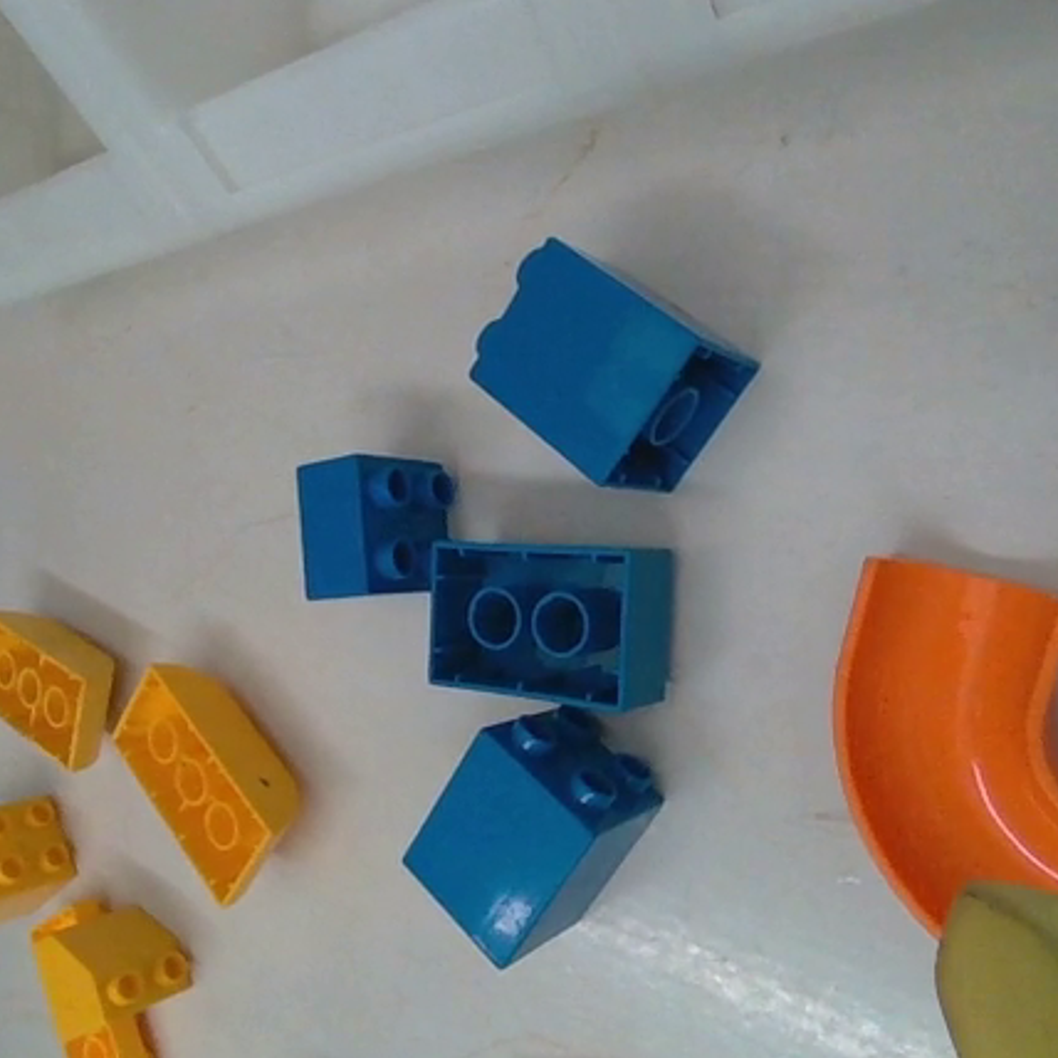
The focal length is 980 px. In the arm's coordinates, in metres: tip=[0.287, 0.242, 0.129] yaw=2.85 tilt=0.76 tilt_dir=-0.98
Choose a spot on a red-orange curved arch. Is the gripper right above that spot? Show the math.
Red-orange curved arch: at (955, 782)
Going straight down, the gripper lands at: (813, 749)
Error right in the picture ≈ 0.027 m
Error up in the picture ≈ -0.001 m
Picture right, in the arm's axes = (cos(yaw), sin(yaw)) = (cos(2.85), sin(2.85)) = (-0.958, 0.287)
Picture up, in the arm's axes = (-sin(yaw), cos(yaw)) = (-0.287, -0.958)
Move = error right * picture right + error up * picture up = 0.027 * (-0.958, 0.287) + (-0.001) * (-0.287, -0.958) = (-0.026, 0.009) m
Target = tip + move = (0.287, 0.242) + (-0.026, 0.009) = (0.261, 0.251) m
Length of the move = sqrt((-0.026)^2 + 0.009^2) = 0.028 m
Lined up (within 0.02 m)? 0.028 >= 0.02, so no
